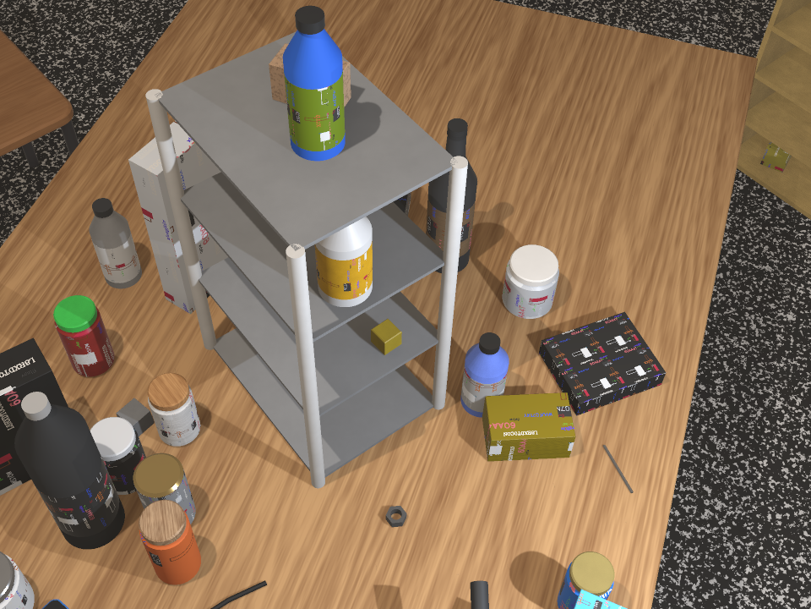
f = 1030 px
What's the depth to the jar at pixel (173, 409) in feet? Format: JSON

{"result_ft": 4.7}

Which has more distance from the camera: the bottle at pixel (314, 88) or the nut at pixel (393, 521)? Format: JSON

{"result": "nut"}

What distance is the box at pixel (528, 426) from the camera at in feet? Format: JSON

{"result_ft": 4.9}

What's the range from the camera to pixel (665, 573) in feet? Format: JSON

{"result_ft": 7.1}

Quick check: how far is the box at pixel (528, 426) from the bottle at pixel (314, 88) in feet? Format: JSON

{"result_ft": 2.1}

Could you estimate how far pixel (549, 595) is from the camera in feet? Format: JSON

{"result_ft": 4.6}

Give me the depth of pixel (271, 182). I need it in feet. Format: JSON

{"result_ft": 3.7}

depth of pixel (326, 359)
I need it in feet. Format: JSON

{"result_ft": 4.6}

